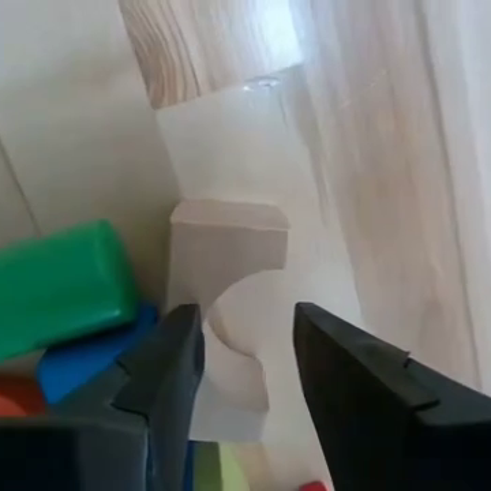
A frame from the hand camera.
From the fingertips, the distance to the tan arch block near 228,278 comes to 1.3 cm.
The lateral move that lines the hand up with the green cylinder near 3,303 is 6.2 cm left.
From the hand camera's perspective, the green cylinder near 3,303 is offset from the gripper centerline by 0.4 cm up.
